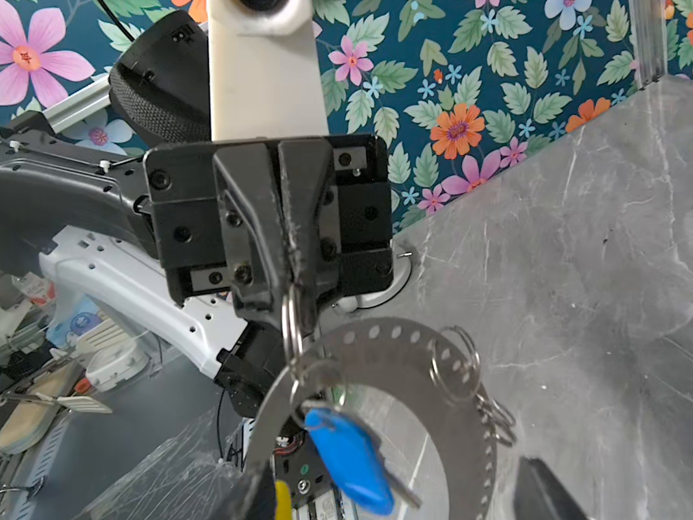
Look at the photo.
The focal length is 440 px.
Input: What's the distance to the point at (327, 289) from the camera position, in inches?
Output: 7.6 in
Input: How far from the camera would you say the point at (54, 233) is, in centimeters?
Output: 41.1 cm
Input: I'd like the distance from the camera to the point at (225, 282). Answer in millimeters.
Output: 212 mm
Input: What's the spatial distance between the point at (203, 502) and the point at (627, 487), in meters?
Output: 0.449 m
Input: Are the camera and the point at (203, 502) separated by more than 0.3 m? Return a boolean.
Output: true
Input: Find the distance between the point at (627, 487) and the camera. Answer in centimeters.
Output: 34.6 cm
